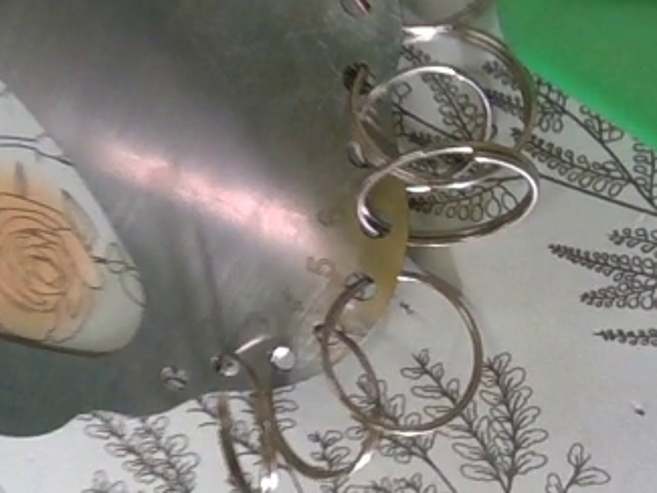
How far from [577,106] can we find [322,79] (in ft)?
0.11

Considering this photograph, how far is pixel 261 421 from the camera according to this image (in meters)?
0.13

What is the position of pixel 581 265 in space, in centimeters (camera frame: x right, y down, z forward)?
(3.4, 0.3, 11.1)

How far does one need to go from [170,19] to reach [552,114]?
0.177 feet

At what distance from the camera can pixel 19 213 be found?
0.417 feet

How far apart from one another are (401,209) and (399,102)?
0.58 inches

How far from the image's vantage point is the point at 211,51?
113 mm

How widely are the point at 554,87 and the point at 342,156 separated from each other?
0.095 feet

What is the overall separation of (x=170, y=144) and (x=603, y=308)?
66 millimetres

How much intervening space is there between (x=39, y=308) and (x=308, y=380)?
0.158 ft

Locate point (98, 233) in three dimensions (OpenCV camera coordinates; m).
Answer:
(-0.037, -0.002, 0.125)

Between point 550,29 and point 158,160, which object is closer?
point 550,29

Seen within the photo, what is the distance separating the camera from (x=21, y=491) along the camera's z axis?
14.4cm

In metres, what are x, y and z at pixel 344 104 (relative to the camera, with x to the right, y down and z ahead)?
(0.002, -0.020, 0.111)

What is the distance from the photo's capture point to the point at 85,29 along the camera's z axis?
116mm

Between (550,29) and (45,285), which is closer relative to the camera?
(550,29)

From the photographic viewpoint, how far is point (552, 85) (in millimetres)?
105

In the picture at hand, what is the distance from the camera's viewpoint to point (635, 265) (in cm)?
10.9

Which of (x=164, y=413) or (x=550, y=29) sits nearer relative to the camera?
(x=550, y=29)

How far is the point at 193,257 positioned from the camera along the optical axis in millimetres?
122

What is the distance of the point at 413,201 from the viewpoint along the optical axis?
0.11 metres
